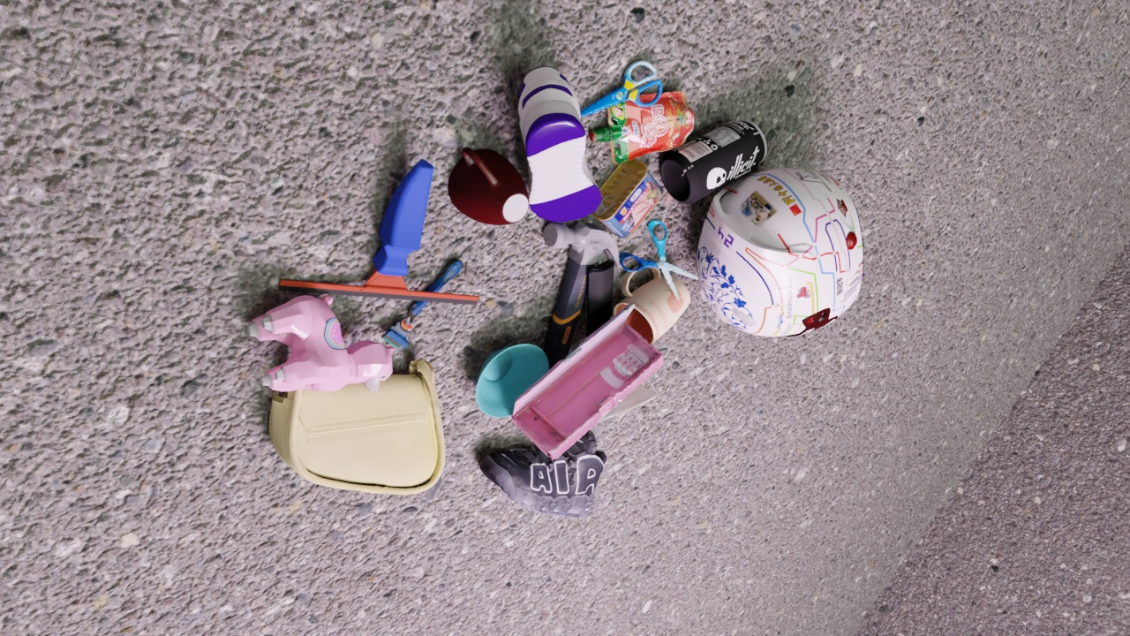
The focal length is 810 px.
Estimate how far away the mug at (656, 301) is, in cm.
125.7
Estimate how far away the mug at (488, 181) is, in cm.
97.3
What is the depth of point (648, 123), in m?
1.08
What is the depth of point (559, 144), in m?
0.96
